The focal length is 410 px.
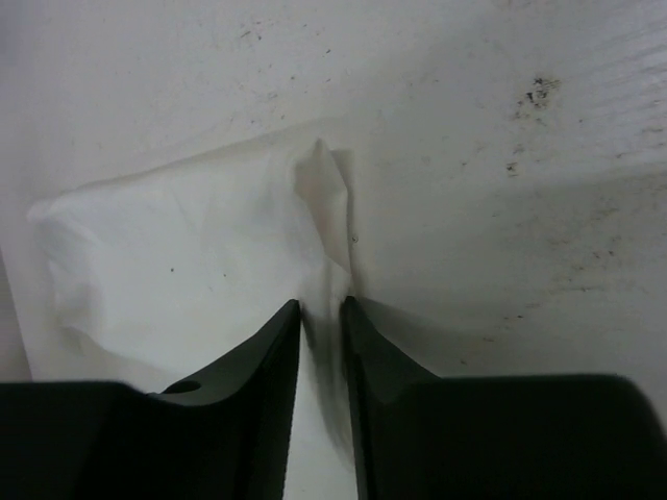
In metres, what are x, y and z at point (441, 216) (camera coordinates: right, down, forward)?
(0.031, -0.011, 0.121)

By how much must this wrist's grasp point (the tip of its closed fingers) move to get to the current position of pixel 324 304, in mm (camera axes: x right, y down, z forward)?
(1, -1, 1)

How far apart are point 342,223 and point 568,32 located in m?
0.081

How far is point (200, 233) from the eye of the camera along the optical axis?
0.198m

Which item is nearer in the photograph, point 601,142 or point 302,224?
point 601,142

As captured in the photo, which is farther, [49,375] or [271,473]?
[49,375]

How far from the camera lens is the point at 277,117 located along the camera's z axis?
15.8 cm

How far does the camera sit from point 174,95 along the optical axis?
0.204m

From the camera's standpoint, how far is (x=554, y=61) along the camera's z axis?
95 millimetres

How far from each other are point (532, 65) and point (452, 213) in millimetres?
42

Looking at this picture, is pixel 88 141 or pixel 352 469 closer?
pixel 352 469

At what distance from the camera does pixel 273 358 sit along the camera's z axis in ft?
0.305

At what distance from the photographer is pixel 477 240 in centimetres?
11.5

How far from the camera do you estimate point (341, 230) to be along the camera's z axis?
142 mm

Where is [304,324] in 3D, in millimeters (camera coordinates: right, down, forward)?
(-12, 27, 159)

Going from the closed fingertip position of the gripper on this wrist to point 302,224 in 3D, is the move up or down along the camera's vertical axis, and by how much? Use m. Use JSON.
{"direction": "up", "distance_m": 0.030}

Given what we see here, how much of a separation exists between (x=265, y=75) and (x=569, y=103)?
0.110m

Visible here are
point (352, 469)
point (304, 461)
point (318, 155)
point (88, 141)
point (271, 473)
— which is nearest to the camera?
point (271, 473)

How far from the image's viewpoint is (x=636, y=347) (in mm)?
94

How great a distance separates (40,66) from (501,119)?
1.235ft

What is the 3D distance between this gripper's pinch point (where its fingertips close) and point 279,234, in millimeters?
33

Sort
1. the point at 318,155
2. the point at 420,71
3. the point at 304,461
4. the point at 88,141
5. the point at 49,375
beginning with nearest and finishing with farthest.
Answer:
the point at 420,71
the point at 318,155
the point at 304,461
the point at 88,141
the point at 49,375

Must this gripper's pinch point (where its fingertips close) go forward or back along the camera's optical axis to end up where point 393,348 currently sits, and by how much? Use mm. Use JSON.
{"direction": "back", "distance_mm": 52}

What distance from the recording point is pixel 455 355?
126 millimetres

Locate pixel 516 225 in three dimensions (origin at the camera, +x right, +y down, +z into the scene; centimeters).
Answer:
(4.8, -0.7, 10.7)

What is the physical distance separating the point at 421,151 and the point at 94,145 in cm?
25.7

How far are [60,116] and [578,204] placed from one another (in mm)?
363
